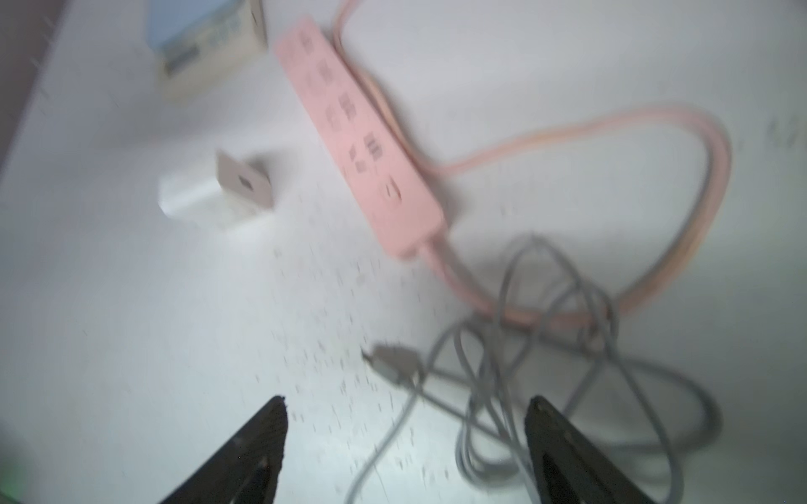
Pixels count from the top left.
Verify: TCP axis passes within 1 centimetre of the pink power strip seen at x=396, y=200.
No
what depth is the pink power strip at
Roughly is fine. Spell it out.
Nineteen centimetres
